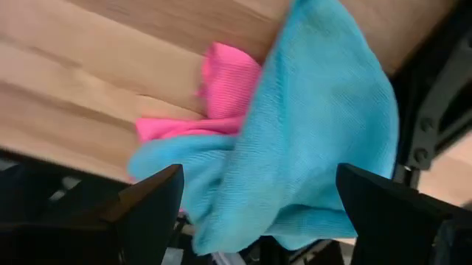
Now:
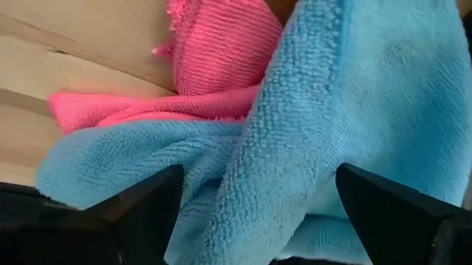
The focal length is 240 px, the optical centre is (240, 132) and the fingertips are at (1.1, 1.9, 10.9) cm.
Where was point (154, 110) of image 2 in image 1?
[194, 128]
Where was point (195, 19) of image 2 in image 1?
[215, 75]
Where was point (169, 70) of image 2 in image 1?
[203, 104]
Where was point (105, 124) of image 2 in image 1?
[166, 137]
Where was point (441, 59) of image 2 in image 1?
[373, 95]
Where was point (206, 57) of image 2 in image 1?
[224, 97]
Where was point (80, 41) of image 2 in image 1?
[154, 89]
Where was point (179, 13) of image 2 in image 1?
[206, 73]
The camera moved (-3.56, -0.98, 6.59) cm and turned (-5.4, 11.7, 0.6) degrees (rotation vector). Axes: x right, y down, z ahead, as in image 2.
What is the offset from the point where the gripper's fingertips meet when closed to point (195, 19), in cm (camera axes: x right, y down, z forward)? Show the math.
Match in image 1: (215, 75)
Lens distortion: small
Without the rotation = (215, 75) rotated by (5.4, -11.7, -0.6) degrees = (161, 48)
Shift in x = 161 - 195 = -34 px
Pixels from centre = 161 - 240 = -79 px
Depth = (focal length * move right - pixels from centre * move ahead) / shift = (240 * (-3.56) - (-79) * 6.59) / (-34) = (-854.4 - (-520.61)) / (-34) = -333.79 / (-34) = 9.8 cm
Right of the camera = (x - centre x) * depth / focal length = (195 - 240) * 9.8 / 240 = -1.8 cm
Down from the camera = (y - centre y) * depth / focal length = (19 - 132) * 9.8 / 240 = -4.6 cm
Offset = (right, down, depth) - fingertips = (-1.8, -4.6, 9.8) - (1.1, 1.9, 10.9) = (-2.9, -6.5, -1.1) cm
If I closed now, would that point be between the fingertips? no
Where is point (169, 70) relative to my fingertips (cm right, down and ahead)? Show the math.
Match in image 1: (203, 104)
Lens distortion: small
Without the rotation = (203, 104) rotated by (5.4, -11.7, -0.6) degrees = (149, 79)
Shift in x = 149 - 169 = -20 px
Pixels from centre = 149 - 240 = -91 px
Depth = (focal length * move right - pixels from centre * move ahead) / shift = (240 * (-3.56) - (-91) * 6.59) / (-20) = (-854.4 - (-599.69)) / (-20) = -254.71 / (-20) = 12.7 cm
Right of the camera = (x - centre x) * depth / focal length = (169 - 240) * 12.7 / 240 = -3.8 cm
Down from the camera = (y - centre y) * depth / focal length = (70 - 132) * 12.7 / 240 = -3.3 cm
Offset = (right, down, depth) - fingertips = (-3.8, -3.3, 12.7) - (1.1, 1.9, 10.9) = (-4.9, -5.2, 1.8) cm
If I closed now, would that point be between the fingertips? no
